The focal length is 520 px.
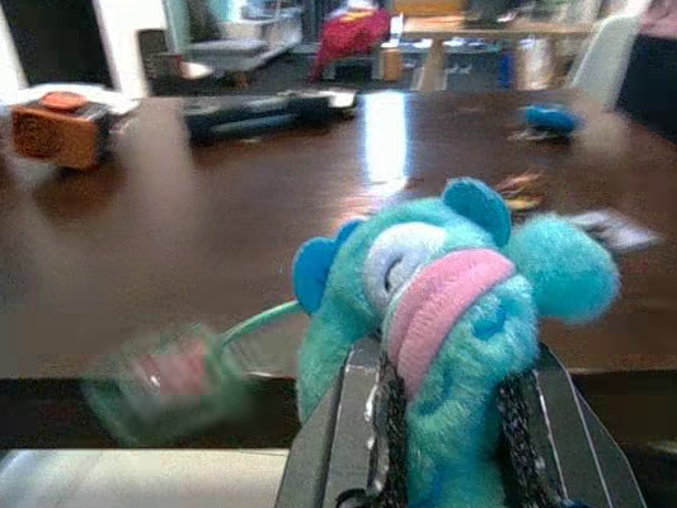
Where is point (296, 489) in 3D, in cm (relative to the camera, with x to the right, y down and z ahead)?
(-0.5, 3.1, 6.9)

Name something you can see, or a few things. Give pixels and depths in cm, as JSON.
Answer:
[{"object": "plush keychain", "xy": [446, 316], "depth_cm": 8.2}]

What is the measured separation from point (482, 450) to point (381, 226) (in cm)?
5.2

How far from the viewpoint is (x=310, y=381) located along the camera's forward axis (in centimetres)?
11.5

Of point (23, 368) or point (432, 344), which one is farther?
point (23, 368)

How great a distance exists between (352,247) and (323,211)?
326mm

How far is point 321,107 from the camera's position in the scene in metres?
0.754

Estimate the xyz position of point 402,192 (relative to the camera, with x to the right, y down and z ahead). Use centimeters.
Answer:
(5.8, -5.6, 47.0)

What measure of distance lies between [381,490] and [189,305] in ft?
0.838

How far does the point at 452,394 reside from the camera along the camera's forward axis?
0.080 m

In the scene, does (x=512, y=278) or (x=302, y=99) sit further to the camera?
(x=302, y=99)

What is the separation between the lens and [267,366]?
0.242 metres

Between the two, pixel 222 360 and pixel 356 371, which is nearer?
pixel 356 371

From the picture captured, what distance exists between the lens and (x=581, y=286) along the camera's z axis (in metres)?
0.088

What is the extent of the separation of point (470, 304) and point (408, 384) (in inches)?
0.65

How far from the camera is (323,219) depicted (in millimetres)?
425

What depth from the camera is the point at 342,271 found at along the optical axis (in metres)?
0.115

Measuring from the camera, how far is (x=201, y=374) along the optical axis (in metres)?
0.241
